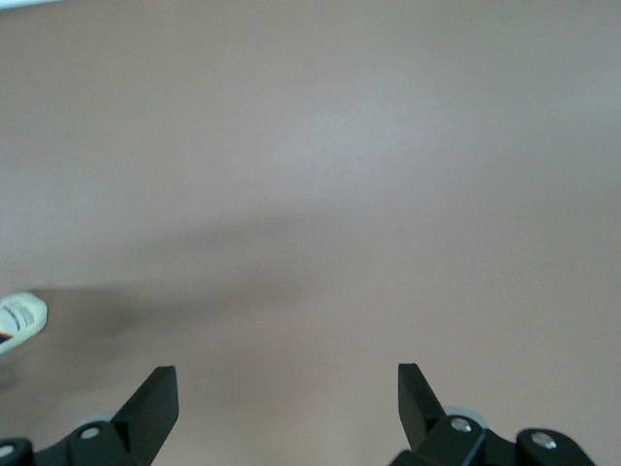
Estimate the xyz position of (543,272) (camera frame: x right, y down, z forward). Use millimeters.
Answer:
(390, 64, 629)

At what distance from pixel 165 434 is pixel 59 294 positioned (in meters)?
0.579

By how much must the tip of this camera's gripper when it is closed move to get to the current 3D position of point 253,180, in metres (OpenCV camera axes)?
(-0.081, -0.144, 0.421)

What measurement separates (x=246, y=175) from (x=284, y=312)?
229 mm

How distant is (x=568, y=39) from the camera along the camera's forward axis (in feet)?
1.895

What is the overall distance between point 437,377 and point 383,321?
0.462ft

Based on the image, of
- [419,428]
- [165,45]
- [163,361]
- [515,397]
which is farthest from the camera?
[515,397]

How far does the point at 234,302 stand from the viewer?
2.002ft

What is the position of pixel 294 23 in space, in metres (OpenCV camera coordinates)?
(-0.027, -0.314, 0.556)

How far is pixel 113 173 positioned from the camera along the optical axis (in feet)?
1.879

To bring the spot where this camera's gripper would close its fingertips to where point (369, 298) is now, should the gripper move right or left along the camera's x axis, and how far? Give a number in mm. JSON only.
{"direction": "right", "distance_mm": 104}

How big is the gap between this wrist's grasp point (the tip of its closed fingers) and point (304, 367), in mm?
496

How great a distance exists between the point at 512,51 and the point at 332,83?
285 millimetres

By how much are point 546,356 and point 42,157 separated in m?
0.889

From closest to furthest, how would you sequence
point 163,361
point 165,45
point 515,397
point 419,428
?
point 419,428
point 165,45
point 163,361
point 515,397

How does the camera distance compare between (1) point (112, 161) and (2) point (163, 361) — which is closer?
(1) point (112, 161)

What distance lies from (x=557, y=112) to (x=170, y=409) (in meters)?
0.685

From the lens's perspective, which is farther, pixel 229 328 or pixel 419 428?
pixel 229 328

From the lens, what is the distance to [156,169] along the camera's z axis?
57.5 centimetres

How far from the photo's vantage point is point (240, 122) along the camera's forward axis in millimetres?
571

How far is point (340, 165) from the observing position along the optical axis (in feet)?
1.929

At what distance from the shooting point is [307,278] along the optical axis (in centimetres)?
61.0

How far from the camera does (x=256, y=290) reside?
0.609m

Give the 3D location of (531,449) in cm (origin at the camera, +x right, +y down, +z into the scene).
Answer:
(5.4, 5.3, 9.2)

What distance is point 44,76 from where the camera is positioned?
54.9 centimetres

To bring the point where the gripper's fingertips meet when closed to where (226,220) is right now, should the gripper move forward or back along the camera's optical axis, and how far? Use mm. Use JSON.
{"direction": "forward", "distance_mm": 427}

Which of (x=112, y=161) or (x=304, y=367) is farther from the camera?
(x=304, y=367)
